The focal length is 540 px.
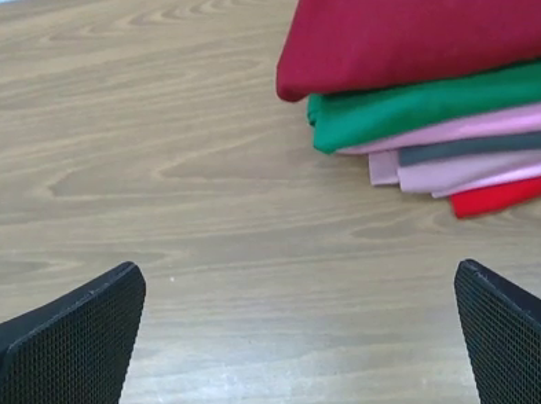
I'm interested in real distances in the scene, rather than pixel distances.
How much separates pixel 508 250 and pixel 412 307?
0.074 meters

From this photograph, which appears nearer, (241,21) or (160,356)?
(160,356)

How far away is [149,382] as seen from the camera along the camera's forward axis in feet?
1.284

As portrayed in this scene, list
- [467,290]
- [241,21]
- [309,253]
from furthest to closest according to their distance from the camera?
[241,21] > [309,253] > [467,290]

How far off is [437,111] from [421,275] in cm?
11.4

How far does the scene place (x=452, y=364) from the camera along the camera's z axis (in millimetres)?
330

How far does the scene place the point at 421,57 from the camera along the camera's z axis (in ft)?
0.928

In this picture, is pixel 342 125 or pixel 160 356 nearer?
pixel 342 125

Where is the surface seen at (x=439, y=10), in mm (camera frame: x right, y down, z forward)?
(90, -102, 281)

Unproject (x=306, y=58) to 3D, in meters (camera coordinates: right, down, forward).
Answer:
(0.022, -0.087, 0.327)

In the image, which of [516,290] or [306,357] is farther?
[306,357]

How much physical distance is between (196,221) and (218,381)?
12.3 cm

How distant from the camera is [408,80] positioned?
0.985 feet

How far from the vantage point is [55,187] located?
48.9 centimetres

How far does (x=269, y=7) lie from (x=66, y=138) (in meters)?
0.219

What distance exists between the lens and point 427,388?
1.081 ft

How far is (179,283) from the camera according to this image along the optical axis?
0.413 metres

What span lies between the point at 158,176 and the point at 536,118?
29.4 centimetres

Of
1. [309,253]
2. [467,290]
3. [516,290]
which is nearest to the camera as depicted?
[516,290]

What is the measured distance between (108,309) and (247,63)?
373mm

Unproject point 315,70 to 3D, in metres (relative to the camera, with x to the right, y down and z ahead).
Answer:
(0.027, -0.078, 0.320)

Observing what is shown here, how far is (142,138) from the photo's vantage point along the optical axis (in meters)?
0.478

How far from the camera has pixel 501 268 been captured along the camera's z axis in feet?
1.119
